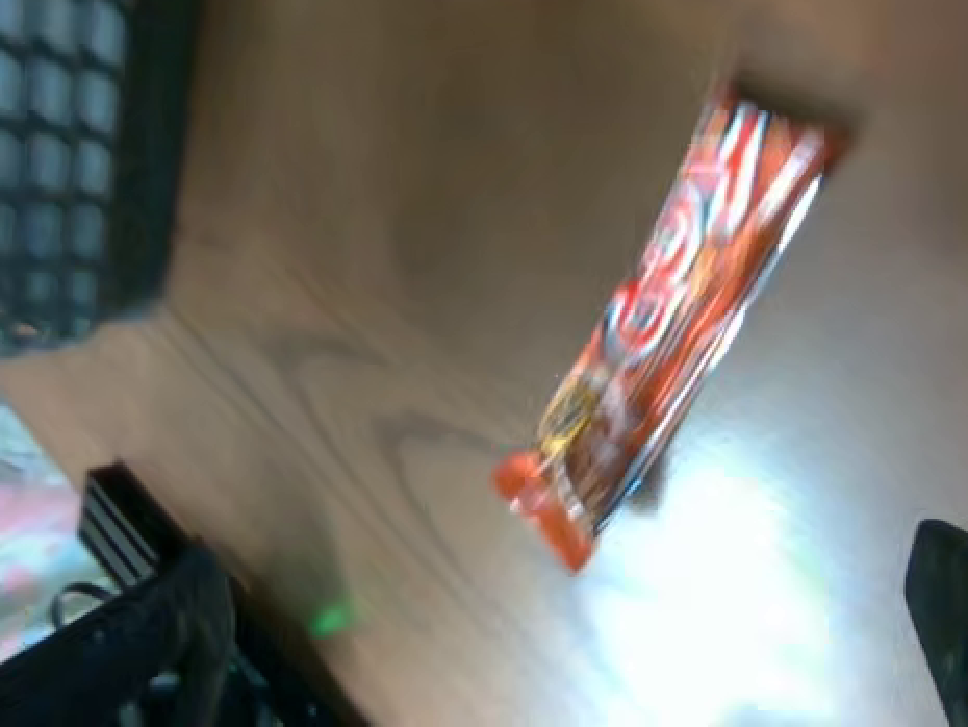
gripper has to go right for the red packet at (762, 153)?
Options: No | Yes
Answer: Yes
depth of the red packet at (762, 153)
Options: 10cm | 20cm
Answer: 20cm
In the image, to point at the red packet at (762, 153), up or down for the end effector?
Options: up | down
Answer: up
